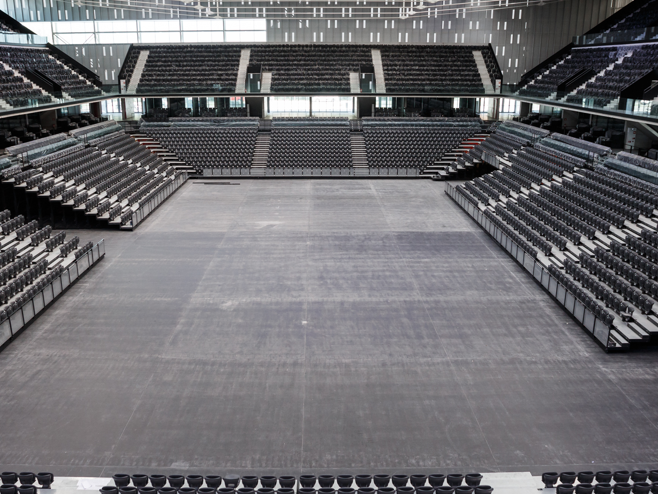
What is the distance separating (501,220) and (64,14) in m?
36.7

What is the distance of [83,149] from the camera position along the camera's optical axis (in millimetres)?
29783

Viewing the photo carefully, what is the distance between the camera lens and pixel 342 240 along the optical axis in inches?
901

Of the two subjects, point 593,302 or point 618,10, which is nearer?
point 593,302

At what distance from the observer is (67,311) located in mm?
16535

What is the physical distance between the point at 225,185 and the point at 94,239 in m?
11.2

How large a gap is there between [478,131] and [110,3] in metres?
26.1

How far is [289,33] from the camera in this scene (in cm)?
4343

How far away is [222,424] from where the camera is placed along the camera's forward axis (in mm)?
11501

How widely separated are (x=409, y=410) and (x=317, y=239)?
11.8 m

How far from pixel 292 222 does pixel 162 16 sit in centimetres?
2606

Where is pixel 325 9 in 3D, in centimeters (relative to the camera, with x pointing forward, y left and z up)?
(4165, 28, 1817)

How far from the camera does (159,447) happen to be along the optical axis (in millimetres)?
10853

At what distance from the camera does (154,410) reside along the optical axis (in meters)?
11.9

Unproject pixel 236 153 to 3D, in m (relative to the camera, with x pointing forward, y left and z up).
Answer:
(36.20, 6.07, 6.19)

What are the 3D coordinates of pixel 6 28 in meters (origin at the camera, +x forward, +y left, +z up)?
(37.83, 22.53, 15.30)

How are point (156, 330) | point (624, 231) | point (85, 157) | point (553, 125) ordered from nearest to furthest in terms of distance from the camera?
1. point (156, 330)
2. point (624, 231)
3. point (85, 157)
4. point (553, 125)

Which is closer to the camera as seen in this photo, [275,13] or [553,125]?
[553,125]

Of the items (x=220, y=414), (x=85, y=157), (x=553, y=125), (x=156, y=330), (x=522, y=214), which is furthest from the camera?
(x=553, y=125)

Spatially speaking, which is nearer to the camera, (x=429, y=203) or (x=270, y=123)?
(x=429, y=203)

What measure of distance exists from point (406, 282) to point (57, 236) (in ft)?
41.9

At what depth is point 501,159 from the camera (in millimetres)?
31222

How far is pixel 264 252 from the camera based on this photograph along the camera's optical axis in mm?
21319
